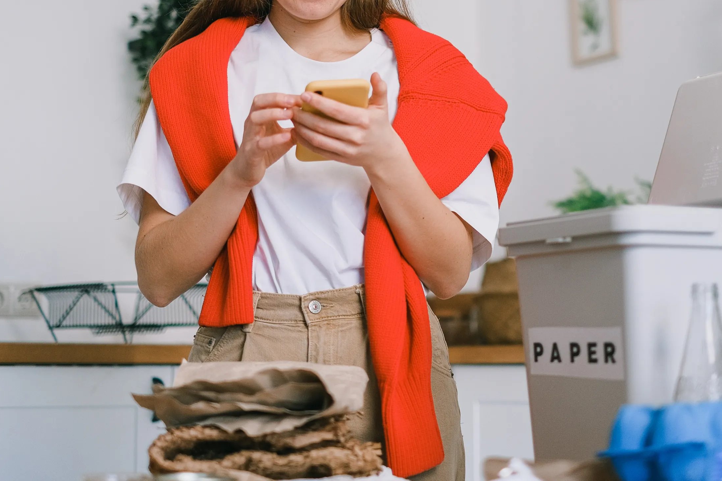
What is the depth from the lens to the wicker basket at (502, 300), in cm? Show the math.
Edges: (494, 262), (501, 343)
Real span across the line of sight ~ 22.5 cm
Apparent span = sqrt((501 - 494)**2 + (343 - 262)**2) = 81 px
Focal length ~ 980 px
Distance = focal length * real span / apparent span = 980 * 22.5 / 81 = 272.2 cm
